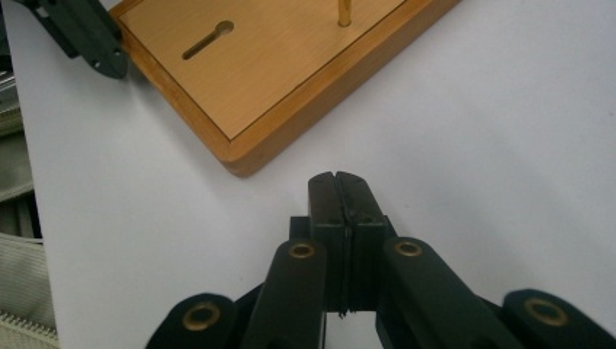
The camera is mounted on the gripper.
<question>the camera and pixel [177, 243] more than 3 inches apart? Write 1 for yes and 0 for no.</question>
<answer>1</answer>
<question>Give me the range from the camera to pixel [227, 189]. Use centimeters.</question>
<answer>15.2 centimeters, roughly.</answer>
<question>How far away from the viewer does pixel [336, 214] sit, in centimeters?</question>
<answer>I'd say 8.0 centimeters.</answer>
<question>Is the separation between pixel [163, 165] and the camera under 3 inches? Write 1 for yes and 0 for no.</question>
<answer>0</answer>
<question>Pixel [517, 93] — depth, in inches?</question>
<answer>6.0 inches.</answer>
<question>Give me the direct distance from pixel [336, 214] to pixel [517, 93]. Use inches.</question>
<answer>Close to 5.1 inches.</answer>
